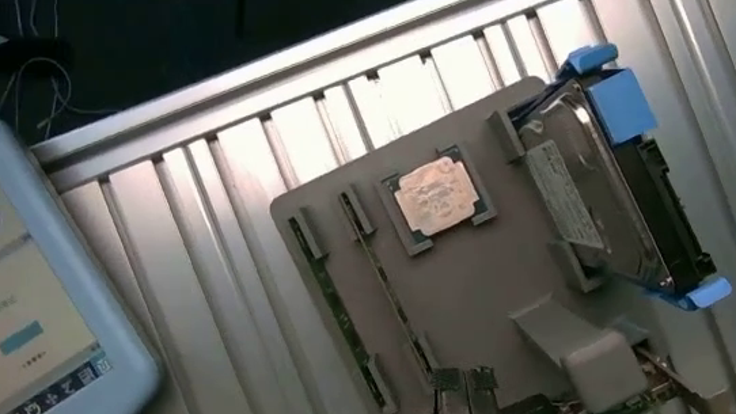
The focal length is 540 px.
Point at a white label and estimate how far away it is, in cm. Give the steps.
Position in the image: (553, 178)
Edges: (537, 145), (585, 244)
Size in the image = √((585 - 537)² + (244 - 145)²) = 110 px
Real size ≈ 6.2 cm
Distance from the camera = focal length · real size / size in the image = 540 · 6.2 / 110 = 30.4 cm
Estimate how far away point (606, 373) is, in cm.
22.9
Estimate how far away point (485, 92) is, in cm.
37.3
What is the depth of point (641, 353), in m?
0.324
